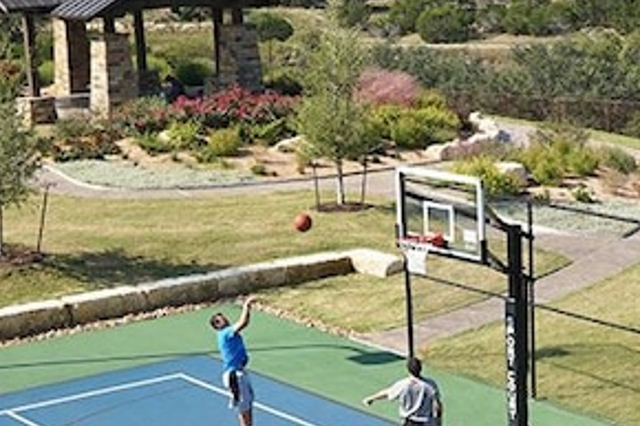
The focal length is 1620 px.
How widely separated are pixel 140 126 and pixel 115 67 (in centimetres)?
279

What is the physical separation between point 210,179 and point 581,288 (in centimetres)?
1245

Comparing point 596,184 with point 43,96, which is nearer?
point 596,184

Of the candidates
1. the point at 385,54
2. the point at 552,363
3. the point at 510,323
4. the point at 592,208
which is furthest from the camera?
the point at 385,54

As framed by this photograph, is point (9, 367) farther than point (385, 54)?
No

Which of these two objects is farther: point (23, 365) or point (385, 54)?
point (385, 54)

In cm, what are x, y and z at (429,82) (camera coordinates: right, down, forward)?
(398, -474, 5895)

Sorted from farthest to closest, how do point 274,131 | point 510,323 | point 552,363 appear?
point 274,131 > point 552,363 > point 510,323

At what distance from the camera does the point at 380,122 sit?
1572 inches

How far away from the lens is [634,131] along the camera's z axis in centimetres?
4741

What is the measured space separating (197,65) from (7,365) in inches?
1076

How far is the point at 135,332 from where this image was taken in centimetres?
2636

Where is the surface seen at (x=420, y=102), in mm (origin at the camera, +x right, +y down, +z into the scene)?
(2694, -2955, 43394)

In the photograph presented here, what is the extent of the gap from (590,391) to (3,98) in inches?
489

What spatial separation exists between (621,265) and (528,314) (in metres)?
7.47

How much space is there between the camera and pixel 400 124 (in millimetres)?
40144

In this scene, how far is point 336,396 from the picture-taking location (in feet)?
74.0

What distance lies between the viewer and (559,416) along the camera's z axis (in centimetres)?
2115

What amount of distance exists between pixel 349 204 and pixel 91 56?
42.4 ft

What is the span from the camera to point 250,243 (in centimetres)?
3107

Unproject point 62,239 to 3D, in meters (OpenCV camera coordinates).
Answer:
(-4.94, 0.52, 31.43)

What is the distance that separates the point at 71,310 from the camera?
1057 inches

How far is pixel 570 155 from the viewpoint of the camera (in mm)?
37272
